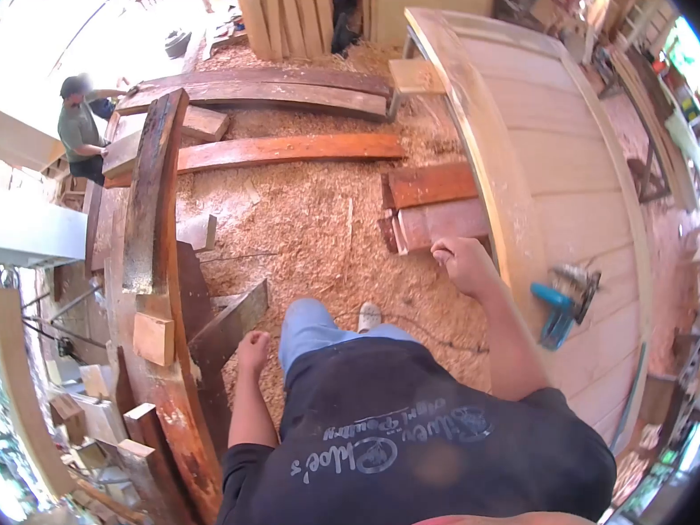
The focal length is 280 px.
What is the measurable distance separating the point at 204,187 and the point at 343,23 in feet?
5.031

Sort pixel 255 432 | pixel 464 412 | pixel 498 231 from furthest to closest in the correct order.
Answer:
pixel 498 231 → pixel 255 432 → pixel 464 412

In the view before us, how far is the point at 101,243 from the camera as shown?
2.062m

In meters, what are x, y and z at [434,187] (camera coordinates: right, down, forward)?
(0.345, -0.302, 1.050)

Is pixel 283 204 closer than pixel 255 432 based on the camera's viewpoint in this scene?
No

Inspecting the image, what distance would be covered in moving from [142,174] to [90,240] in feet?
8.560

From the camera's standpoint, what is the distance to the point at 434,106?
159.9 cm

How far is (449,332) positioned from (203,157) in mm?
1751

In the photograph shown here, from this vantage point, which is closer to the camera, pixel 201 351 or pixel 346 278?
pixel 201 351

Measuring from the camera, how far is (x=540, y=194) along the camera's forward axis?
2.034ft

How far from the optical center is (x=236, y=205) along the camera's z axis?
1493 mm

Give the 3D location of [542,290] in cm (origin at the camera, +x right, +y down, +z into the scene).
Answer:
(46.9, 7.1, 54.6)

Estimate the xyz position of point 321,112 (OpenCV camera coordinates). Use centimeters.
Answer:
(-17.1, -92.9, 151.2)

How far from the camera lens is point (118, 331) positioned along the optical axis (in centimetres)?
71.1

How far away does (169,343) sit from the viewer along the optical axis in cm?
60.5

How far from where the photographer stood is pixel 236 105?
1.420m

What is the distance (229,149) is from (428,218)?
3.911 feet

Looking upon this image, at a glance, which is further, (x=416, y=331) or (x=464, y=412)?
(x=416, y=331)

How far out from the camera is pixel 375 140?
4.745 ft

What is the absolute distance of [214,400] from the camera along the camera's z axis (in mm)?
794

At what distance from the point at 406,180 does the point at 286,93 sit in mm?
1002

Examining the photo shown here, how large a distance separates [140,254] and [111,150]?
1485 mm

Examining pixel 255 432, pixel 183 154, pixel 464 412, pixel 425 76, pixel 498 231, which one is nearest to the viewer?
pixel 464 412
